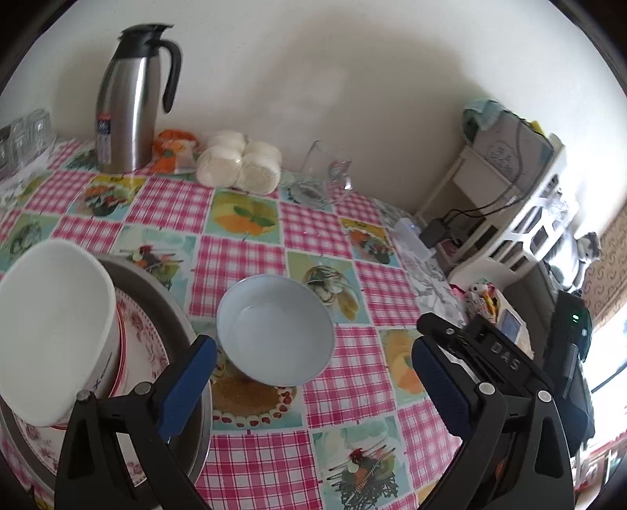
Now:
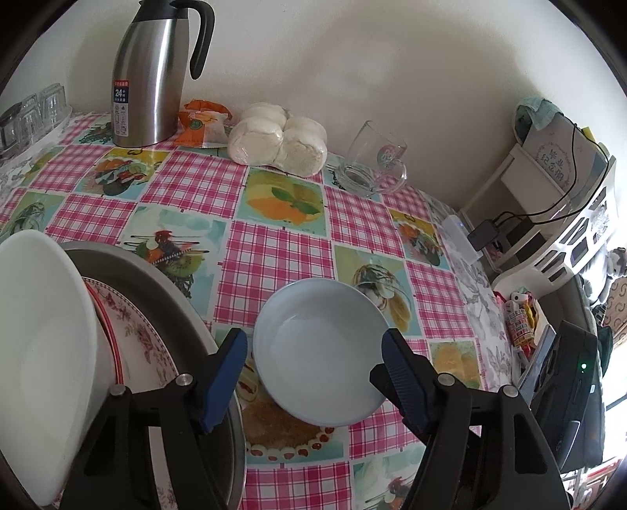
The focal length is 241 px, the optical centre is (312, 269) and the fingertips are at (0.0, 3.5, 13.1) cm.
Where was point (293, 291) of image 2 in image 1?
[248, 286]
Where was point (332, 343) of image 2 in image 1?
[283, 327]
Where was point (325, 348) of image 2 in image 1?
[277, 330]
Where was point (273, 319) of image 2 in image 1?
[233, 309]
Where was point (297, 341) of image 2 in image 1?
[253, 325]
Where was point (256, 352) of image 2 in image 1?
[221, 337]
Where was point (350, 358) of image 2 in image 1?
[301, 341]
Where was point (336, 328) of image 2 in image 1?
[285, 314]
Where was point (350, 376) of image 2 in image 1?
[302, 354]
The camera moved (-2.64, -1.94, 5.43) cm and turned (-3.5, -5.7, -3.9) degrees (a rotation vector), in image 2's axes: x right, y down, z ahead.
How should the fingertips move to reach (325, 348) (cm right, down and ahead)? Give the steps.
Same point in image 1: (277, 330)
Lens distortion: small
With the camera's turn undone = (277, 330) rotated by (3.5, 5.7, 3.9) degrees = (298, 312)
Shift in y = 312 - 348 = -36 px
Pixels from centre = 312 - 269 = 43 px
Depth = (focal length * move down - pixels from centre * move ahead) / shift = (241 * (-1.94) - 43 * 5.43) / (-36) = (-467.54 - 233.49) / (-36) = -701.03 / (-36) = 19.5 cm
Right of the camera: about 1.1 cm
Down from the camera: about 6.6 cm
From the fingertips = (right, down, depth) - fingertips = (1.1, 6.6, 19.5) - (0.0, 3.5, 13.1) = (1.1, 3.1, 6.4) cm
Between the fingers? no
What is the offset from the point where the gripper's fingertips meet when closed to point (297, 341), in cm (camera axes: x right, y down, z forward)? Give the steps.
Same point in image 1: (253, 325)
Lens distortion: small
With the camera's turn undone = (253, 325) rotated by (3.5, 5.7, 3.9) degrees = (275, 306)
Shift in y = 306 - 341 = -35 px
Pixels from centre = 306 - 269 = 37 px
Depth = (focal length * move down - pixels from centre * move ahead) / shift = (241 * (-1.94) - 37 * 5.43) / (-35) = (-467.54 - 200.91) / (-35) = -668.45 / (-35) = 19.1 cm
Right of the camera = (x - centre x) * depth / focal length = (297 - 312) * 19.1 / 241 = -1.2 cm
Down from the camera = (y - centre y) * depth / focal length = (341 - 269) * 19.1 / 241 = 5.7 cm
From the fingertips = (right, down, depth) - fingertips = (-1.2, 5.7, 19.1) - (0.0, 3.5, 13.1) = (-1.2, 2.2, 6.0) cm
Between the fingers? no
